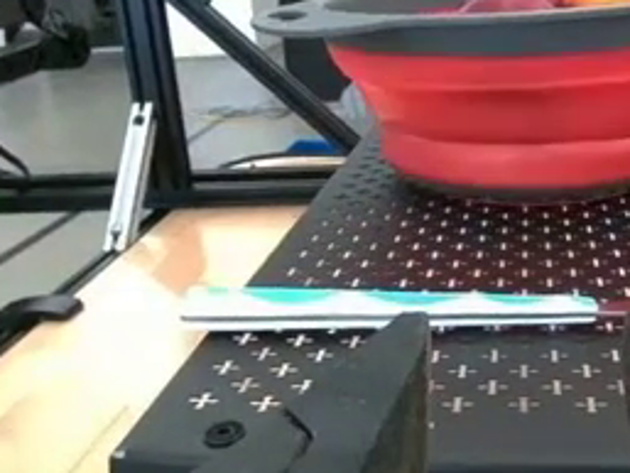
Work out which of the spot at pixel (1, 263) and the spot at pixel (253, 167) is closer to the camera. The spot at pixel (253, 167).
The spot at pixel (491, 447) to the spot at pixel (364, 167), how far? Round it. 23 centimetres.
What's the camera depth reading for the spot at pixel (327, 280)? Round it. 27 centimetres.
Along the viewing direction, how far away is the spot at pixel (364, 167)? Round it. 39 centimetres.
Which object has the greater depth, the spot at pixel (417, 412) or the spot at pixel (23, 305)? The spot at pixel (23, 305).
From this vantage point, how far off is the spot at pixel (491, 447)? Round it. 17 centimetres.
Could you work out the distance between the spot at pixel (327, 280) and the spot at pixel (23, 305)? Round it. 41 centimetres.
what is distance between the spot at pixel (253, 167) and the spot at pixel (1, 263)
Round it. 257 centimetres.
